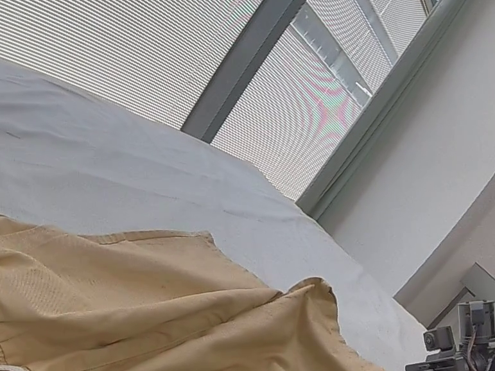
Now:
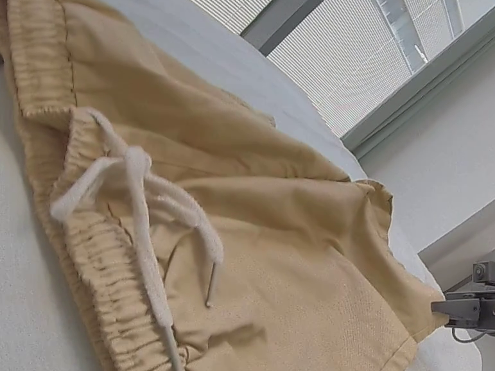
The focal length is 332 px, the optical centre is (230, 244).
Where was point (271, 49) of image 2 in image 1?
[217, 127]
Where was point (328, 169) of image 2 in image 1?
[252, 300]
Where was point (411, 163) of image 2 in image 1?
[377, 200]
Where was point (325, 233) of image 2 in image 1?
[266, 352]
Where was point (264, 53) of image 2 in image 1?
[210, 137]
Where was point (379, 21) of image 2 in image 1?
[319, 67]
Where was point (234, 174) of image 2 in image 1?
[155, 349]
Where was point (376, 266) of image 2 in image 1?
[325, 363]
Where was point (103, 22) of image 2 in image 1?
[4, 279]
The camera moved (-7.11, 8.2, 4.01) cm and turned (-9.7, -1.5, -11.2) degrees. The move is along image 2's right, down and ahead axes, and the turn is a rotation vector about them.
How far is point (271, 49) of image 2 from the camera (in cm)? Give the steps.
Same point in image 1: (217, 127)
Lens distortion: too large to triangulate
Estimated depth ≈ 133.6 cm
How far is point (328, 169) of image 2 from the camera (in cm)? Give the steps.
Same point in image 1: (252, 300)
Lens distortion: small
With the camera's turn undone = (252, 300) rotated by (9.7, 1.5, 11.2) degrees = (255, 248)
Disparity in y = 248 - 169 = 79 px
Pixels from centre = 248 - 244 = 4 px
Depth = (focal length · move down - pixels from centre · move ahead) / disparity = (332 · 8.2 - 4 · 4.01) / 79 = (2722.4 - 16.04) / 79 = 2706.36 / 79 = 34.3 cm
